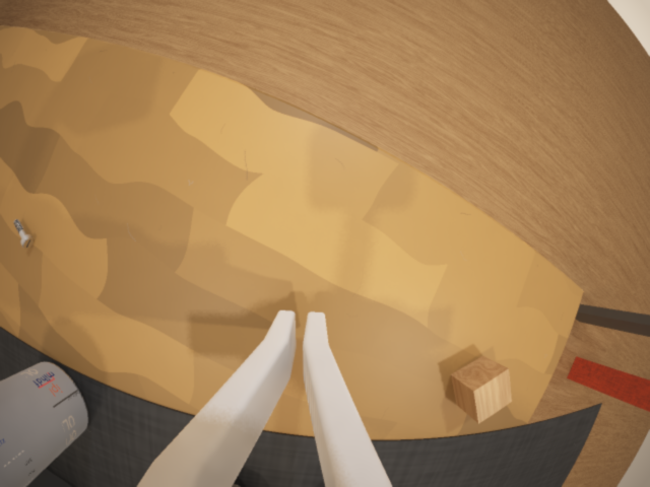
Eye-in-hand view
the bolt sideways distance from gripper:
17.3 cm to the left
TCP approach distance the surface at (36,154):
2.1 cm
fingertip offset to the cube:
9.4 cm to the right; 3.8 cm down; 0.4 cm back
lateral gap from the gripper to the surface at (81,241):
12.8 cm to the left
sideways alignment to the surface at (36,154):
18.4 cm to the left
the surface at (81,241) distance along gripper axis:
1.1 cm
